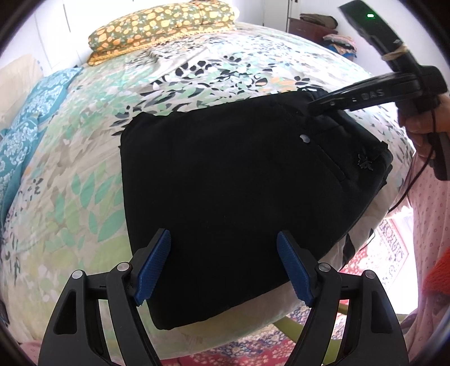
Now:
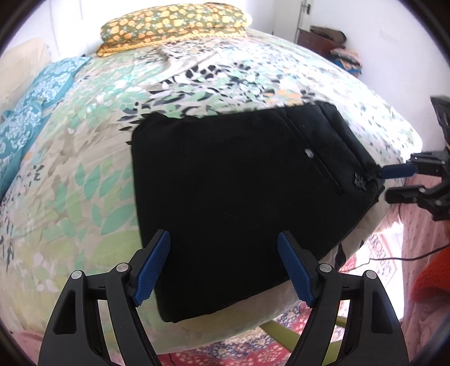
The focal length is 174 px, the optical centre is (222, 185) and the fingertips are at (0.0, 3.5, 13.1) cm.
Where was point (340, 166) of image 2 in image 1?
[340, 150]
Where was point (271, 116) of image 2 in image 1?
[262, 104]
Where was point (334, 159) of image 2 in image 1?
[332, 141]
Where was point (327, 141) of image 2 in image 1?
[325, 126]
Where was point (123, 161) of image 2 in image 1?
[116, 166]
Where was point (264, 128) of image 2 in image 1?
[256, 117]
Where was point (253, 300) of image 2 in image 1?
[256, 302]
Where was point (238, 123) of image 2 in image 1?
[228, 114]
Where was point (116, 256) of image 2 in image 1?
[113, 262]
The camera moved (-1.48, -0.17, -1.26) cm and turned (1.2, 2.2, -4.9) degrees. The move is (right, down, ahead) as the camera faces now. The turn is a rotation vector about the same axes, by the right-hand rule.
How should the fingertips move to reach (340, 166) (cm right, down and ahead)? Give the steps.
In image 1: (340, 150)
Lens distortion: too large to triangulate
Depth ≈ 16.8 cm
Right of the camera ≈ 13.8 cm
Down from the camera ≈ -2.3 cm
Offset = (right, down, depth) - fingertips = (13.8, -2.3, 16.8) - (0.0, 3.5, 13.1) = (13.8, -5.8, 3.7) cm
Would closing now pinch that exact spot? no
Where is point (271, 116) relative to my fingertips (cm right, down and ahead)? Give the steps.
In image 1: (262, 104)
Lens distortion: too large to triangulate
Depth ≈ 20.8 cm
Right of the camera ≈ 6.4 cm
Down from the camera ≈ -9.0 cm
Offset = (right, down, depth) - fingertips = (6.4, -9.0, 20.8) - (0.0, 3.5, 13.1) = (6.4, -12.5, 7.7) cm
Would closing now pinch that exact spot? no
